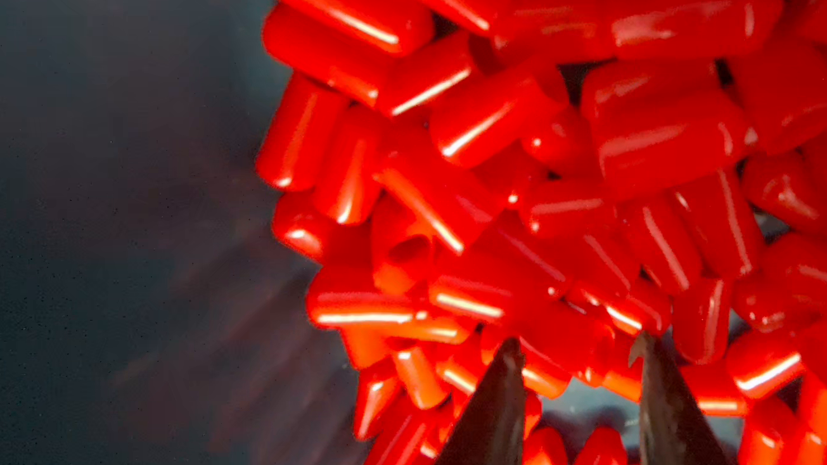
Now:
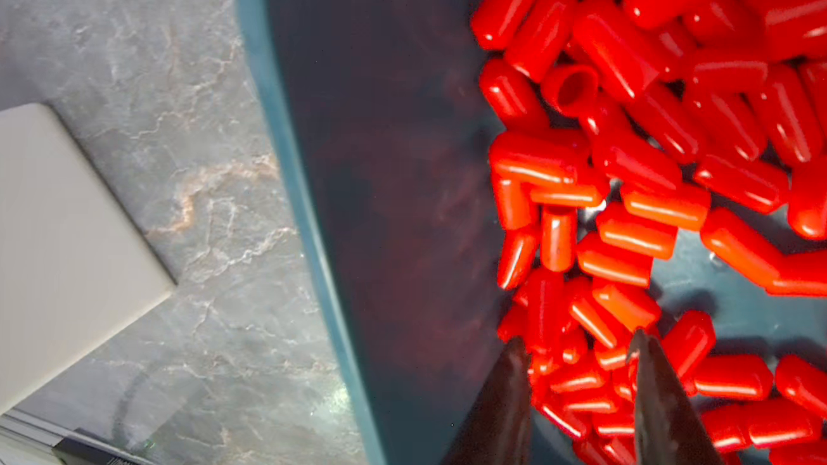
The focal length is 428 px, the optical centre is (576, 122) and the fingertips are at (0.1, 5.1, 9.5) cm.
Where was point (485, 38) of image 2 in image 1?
[278, 184]
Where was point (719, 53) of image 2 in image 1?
[562, 190]
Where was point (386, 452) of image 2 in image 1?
out of view
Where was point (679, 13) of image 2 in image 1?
[508, 144]
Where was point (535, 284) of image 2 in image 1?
[403, 429]
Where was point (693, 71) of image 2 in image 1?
[531, 213]
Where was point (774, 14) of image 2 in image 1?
[619, 145]
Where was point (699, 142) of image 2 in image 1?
[564, 276]
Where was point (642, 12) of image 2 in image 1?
[461, 152]
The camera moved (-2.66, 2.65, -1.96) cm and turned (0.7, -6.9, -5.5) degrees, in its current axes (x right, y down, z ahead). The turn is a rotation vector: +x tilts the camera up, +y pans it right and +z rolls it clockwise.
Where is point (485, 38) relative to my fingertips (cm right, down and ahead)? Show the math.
In image 1: (278, 184)
Lens distortion: small
Without the rotation = (278, 184) rotated by (-0.7, 6.9, 5.5) degrees = (344, 160)
Parallax in x = 344 − 485 = -141 px
Pixels from centre = 344 − 576 = -232 px
Depth = (focal length × move right − pixels from centre × move ahead) / parallax = (428 × (-2.66) − (-232) × (-1.96)) / (-141) = (-1138.48 − 454.72) / (-141) = -1593.2 / (-141) = 11.3 cm
Right of the camera = (x − centre x) × depth / focal length = (485 − 576) × 11.3 / 428 = -2.4 cm
Down from the camera = (y − centre y) × depth / focal length = (38 − 122) × 11.3 / 428 = -2.2 cm
From the fingertips = (right, down, depth) − fingertips = (-2.4, -2.2, 11.3) − (0.1, 5.1, 9.5) = (-2.5, -7.3, 1.8) cm
Would closing now pinch that exact spot? no
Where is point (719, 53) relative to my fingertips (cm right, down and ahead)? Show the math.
In image 1: (562, 190)
Lens distortion: small
Without the rotation = (562, 190) rotated by (-0.7, 6.9, 5.5) degrees = (607, 196)
Parallax in y = 196 − 53 = 143 px
Pixels from centre = 196 − 122 = 74 px
Depth = (focal length × move down − pixels from centre × move ahead) / parallax = (428 × 2.65 − 74 × (-1.96)) / 143 = (1134.2 − (-145.04)) / 143 = 1279.24 / 143 = 8.9 cm
Right of the camera = (x − centre x) × depth / focal length = (719 − 576) × 8.9 / 428 = 3.0 cm
Down from the camera = (y − centre y) × depth / focal length = (53 − 122) × 8.9 / 428 = -1.4 cm
From the fingertips = (right, down, depth) − fingertips = (3.0, -1.4, 8.9) − (0.1, 5.1, 9.5) = (2.9, -6.5, -0.6) cm
Would closing now pinch that exact spot? no
